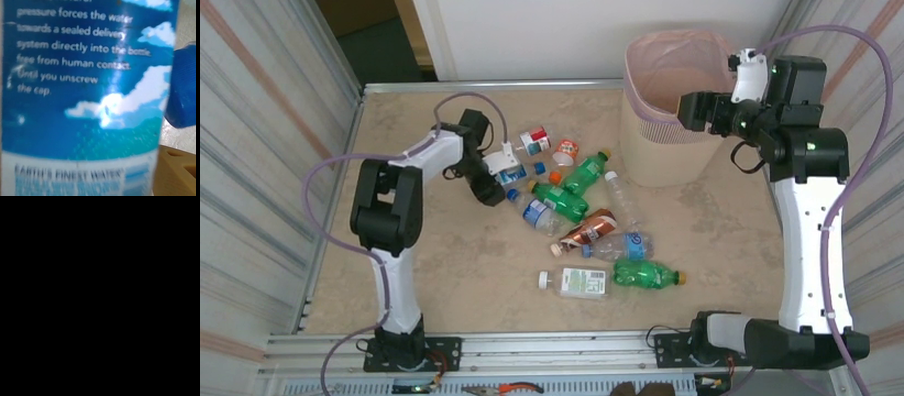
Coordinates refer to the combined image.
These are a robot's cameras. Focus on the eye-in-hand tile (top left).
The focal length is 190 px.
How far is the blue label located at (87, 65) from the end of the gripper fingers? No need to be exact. Roughly 66 mm.
